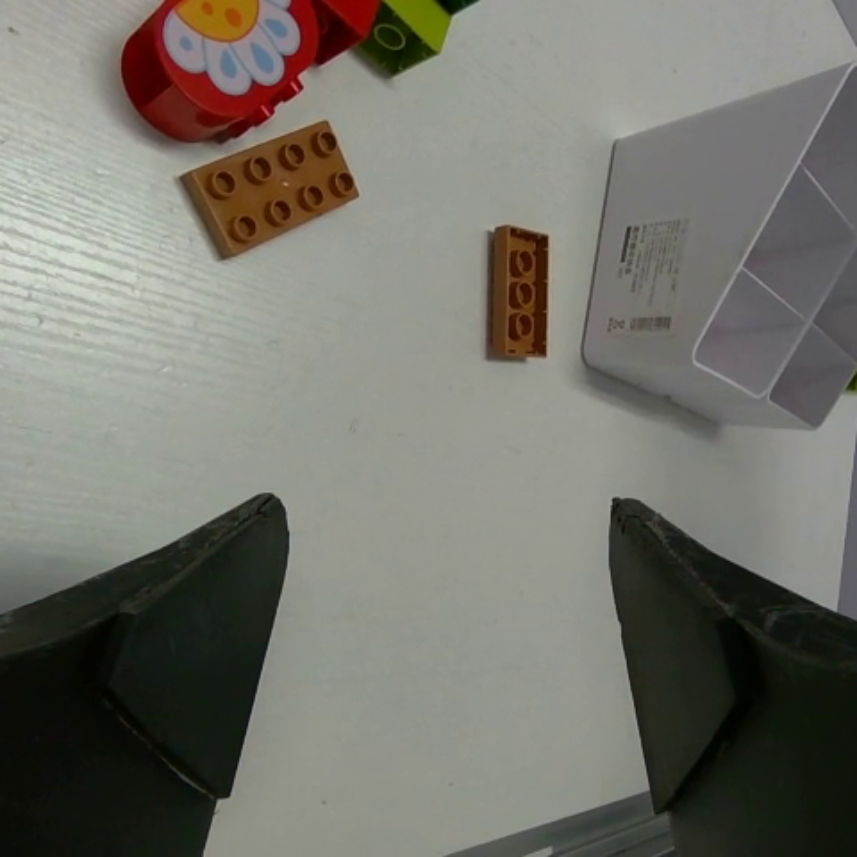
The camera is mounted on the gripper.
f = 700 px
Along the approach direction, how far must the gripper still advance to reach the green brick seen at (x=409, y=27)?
8.4 inches.
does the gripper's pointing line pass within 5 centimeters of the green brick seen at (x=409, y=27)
Yes.
